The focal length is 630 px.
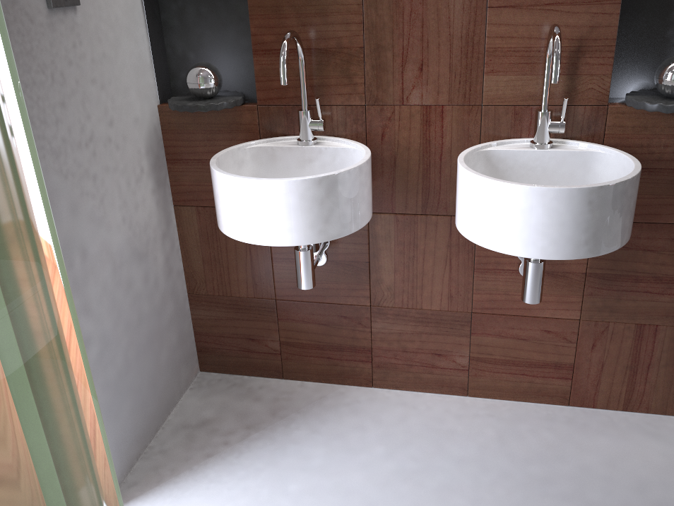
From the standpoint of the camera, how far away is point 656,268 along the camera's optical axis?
68.8 inches

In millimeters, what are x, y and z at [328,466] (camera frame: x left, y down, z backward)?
(25, 613, -1803)

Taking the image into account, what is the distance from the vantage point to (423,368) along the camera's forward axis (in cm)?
205

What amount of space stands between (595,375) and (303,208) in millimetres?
1101

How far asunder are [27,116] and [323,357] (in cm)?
189

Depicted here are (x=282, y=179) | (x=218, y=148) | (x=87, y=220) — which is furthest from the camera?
(x=218, y=148)

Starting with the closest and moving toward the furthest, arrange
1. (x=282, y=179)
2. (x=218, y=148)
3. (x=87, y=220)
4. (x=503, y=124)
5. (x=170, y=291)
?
(x=282, y=179)
(x=87, y=220)
(x=503, y=124)
(x=218, y=148)
(x=170, y=291)

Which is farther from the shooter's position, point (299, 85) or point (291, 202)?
point (299, 85)

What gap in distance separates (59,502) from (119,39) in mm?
1574

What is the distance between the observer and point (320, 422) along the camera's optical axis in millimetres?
1977

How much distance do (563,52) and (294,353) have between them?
1.24 m

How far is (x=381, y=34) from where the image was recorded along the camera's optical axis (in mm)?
1644

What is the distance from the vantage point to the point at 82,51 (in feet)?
4.94

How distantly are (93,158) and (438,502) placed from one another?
1.26 metres

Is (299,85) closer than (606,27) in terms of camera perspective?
No

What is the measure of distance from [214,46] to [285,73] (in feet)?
1.54

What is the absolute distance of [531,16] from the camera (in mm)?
1551

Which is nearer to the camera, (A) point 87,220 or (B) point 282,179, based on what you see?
(B) point 282,179

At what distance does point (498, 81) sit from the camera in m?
1.63

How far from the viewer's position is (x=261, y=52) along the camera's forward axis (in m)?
1.73

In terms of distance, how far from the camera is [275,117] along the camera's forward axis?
1.80 meters

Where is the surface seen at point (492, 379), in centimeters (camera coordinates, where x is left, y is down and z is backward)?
(-50, 40, -201)

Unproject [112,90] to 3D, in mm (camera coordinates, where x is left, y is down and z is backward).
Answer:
(586, -423, -1637)
